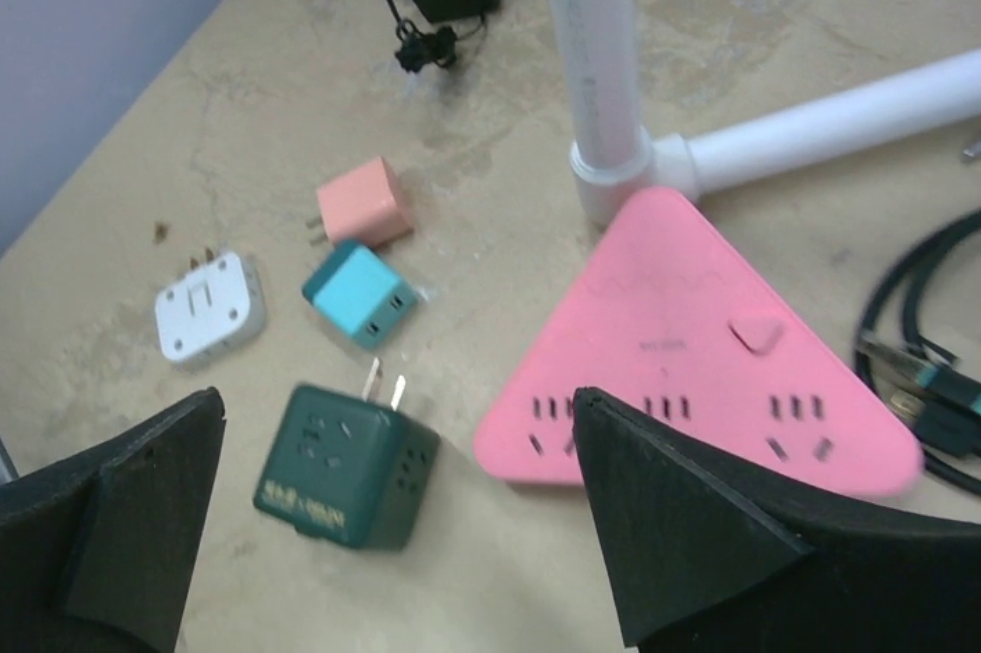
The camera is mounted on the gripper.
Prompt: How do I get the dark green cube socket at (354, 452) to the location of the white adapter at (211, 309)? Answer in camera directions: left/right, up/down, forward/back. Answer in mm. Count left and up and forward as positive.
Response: (95, 61, 116)

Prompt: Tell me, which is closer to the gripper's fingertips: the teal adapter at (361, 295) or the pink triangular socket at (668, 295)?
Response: pink triangular socket

